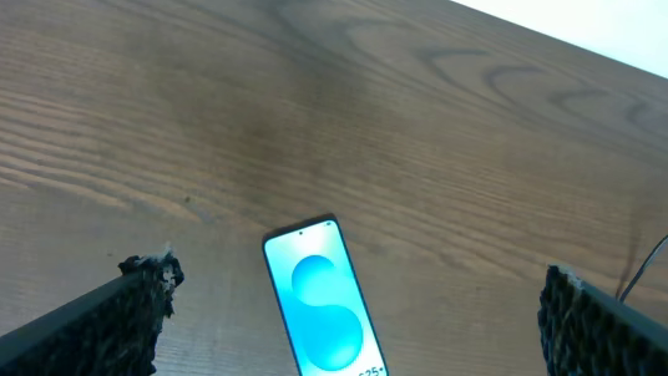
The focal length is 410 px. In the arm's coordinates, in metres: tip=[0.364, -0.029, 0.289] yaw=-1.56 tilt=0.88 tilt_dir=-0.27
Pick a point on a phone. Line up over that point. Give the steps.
Phone: at (335, 346)
Going straight down, the gripper lands at: (252, 306)
Error right in the picture ≈ 0.075 m
Error up in the picture ≈ -0.034 m
Picture right, in the arm's axes = (cos(yaw), sin(yaw)) = (cos(-1.56), sin(-1.56)) = (0.011, -1.000)
Picture up, in the arm's axes = (-sin(yaw), cos(yaw)) = (1.000, 0.011)
Move = error right · picture right + error up · picture up = 0.075 · (0.011, -1.000) + (-0.034) · (1.000, 0.011) = (-0.033, -0.075) m
New position = tip + move = (0.364, -0.029) + (-0.033, -0.075) = (0.331, -0.104) m
Length of the move = √((-0.033)² + (-0.075)²) = 0.082 m
Lined up to begin with (within 0.02 m)? 0.082 ≥ 0.02, so no
